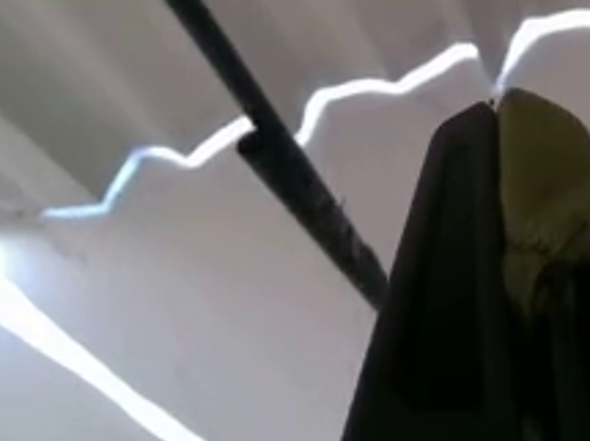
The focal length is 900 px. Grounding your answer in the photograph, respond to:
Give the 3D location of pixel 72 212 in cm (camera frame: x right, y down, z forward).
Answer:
(-41.7, -1.9, 180.5)

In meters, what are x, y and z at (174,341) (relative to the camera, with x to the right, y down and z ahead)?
(-0.193, 0.201, 1.570)

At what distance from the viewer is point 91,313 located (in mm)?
1670

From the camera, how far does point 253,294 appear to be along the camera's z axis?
1551 mm

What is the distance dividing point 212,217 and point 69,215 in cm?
31.5

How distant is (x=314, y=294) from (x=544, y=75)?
54.5 centimetres

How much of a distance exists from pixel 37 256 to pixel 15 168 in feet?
0.578

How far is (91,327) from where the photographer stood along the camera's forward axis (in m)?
1.657

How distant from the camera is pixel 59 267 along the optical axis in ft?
5.762

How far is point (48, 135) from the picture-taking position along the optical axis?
65.91 inches

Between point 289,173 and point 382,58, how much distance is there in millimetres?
906

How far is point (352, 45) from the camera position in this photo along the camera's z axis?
5.086 feet

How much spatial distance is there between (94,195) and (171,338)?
0.372 m

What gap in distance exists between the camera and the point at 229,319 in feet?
5.076

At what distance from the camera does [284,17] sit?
149.6cm

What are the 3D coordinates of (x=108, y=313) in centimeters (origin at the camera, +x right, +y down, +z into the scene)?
(-31.8, 16.2, 165.6)

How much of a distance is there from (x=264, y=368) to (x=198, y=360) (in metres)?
0.122

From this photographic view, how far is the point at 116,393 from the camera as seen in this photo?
1.569 meters
